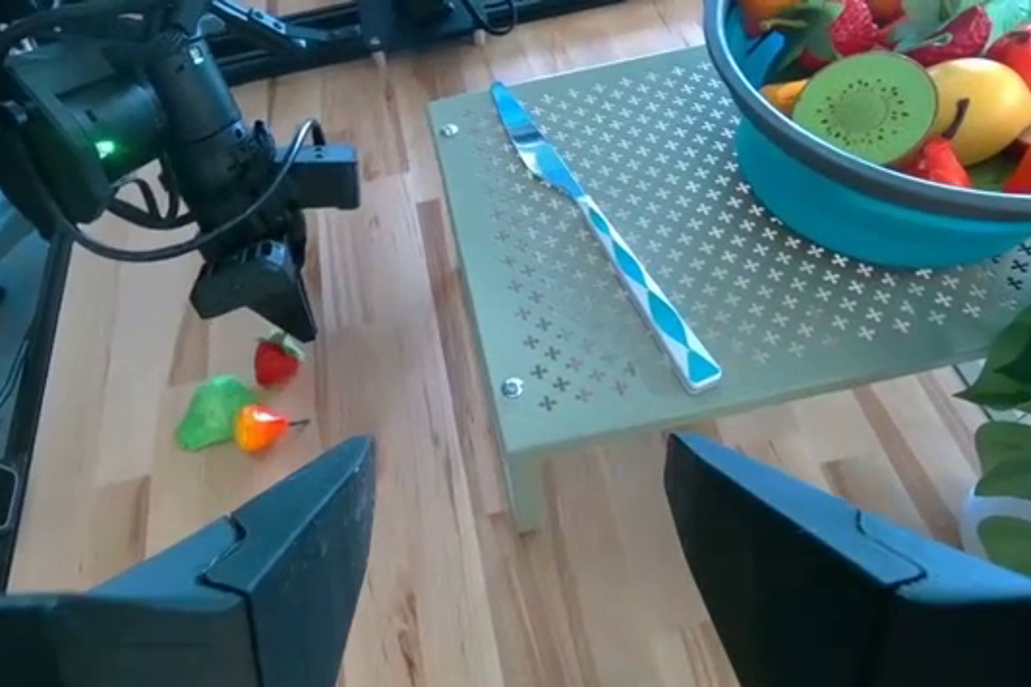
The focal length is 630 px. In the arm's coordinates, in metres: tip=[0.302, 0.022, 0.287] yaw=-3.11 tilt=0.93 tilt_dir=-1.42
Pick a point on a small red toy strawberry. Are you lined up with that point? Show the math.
Small red toy strawberry: at (277, 358)
Where the gripper would land if lowered vertically: (573, 656)
Offset right in the picture ≈ -0.197 m
Offset up in the picture ≈ 0.195 m
Picture right, in the arm's axes = (cos(yaw), sin(yaw)) = (cos(-3.11), sin(-3.11)) = (-1.000, -0.032)
Picture up, in the arm's axes = (-sin(yaw), cos(yaw)) = (0.032, -1.000)
Move = offset right * picture right + offset up * picture up = -0.197 * (-1.000, -0.032) + 0.195 * (0.032, -1.000) = (0.203, -0.189) m
Goal = tip + move = (0.302, 0.022) + (0.203, -0.189) = (0.505, -0.167) m
Length of the move = sqrt(0.203^2 + (-0.189)^2) = 0.277 m
Lined up (within 0.02 m)? 0.277 >= 0.02, so no
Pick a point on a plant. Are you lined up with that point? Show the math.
Plant: at (1026, 384)
Where the gripper would land if lowered vertically: (573, 656)
Offset right in the picture ≈ 0.178 m
Offset up in the picture ≈ 0.072 m
Picture right, in the arm's axes = (cos(yaw), sin(yaw)) = (cos(-3.11), sin(-3.11)) = (-1.000, -0.032)
Picture up, in the arm's axes = (-sin(yaw), cos(yaw)) = (0.032, -1.000)
Move = offset right * picture right + offset up * picture up = 0.178 * (-1.000, -0.032) + 0.072 * (0.032, -1.000) = (-0.176, -0.078) m
Goal = tip + move = (0.302, 0.022) + (-0.176, -0.078) = (0.126, -0.056) m
Length of the move = sqrt((-0.176)^2 + (-0.078)^2) = 0.193 m
Lined up (within 0.02 m)? 0.193 >= 0.02, so no
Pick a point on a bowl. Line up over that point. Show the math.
Bowl: at (883, 215)
Where the gripper would land if lowered vertically: (573, 656)
Offset right in the picture ≈ 0.133 m
Offset up in the picture ≈ 0.130 m
Picture right, in the arm's axes = (cos(yaw), sin(yaw)) = (cos(-3.11), sin(-3.11)) = (-1.000, -0.032)
Picture up, in the arm's axes = (-sin(yaw), cos(yaw)) = (0.032, -1.000)
Move = offset right * picture right + offset up * picture up = 0.133 * (-1.000, -0.032) + 0.130 * (0.032, -1.000) = (-0.129, -0.134) m
Goal = tip + move = (0.302, 0.022) + (-0.129, -0.134) = (0.173, -0.112) m
Length of the move = sqrt((-0.129)^2 + (-0.134)^2) = 0.186 m
Already lined up (within 0.02 m)? 0.186 >= 0.02, so no
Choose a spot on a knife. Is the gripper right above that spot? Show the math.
Knife: at (699, 370)
Where the gripper would land if lowered vertically: (573, 656)
Offset right in the picture ≈ 0.063 m
Offset up in the picture ≈ 0.091 m
Picture right, in the arm's axes = (cos(yaw), sin(yaw)) = (cos(-3.11), sin(-3.11)) = (-1.000, -0.032)
Picture up, in the arm's axes = (-sin(yaw), cos(yaw)) = (0.032, -1.000)
Move = offset right * picture right + offset up * picture up = 0.063 * (-1.000, -0.032) + 0.091 * (0.032, -1.000) = (-0.060, -0.093) m
Goal = tip + move = (0.302, 0.022) + (-0.060, -0.093) = (0.242, -0.071) m
Length of the move = sqrt((-0.060)^2 + (-0.093)^2) = 0.111 m
Lined up (within 0.02 m)? 0.111 >= 0.02, so no
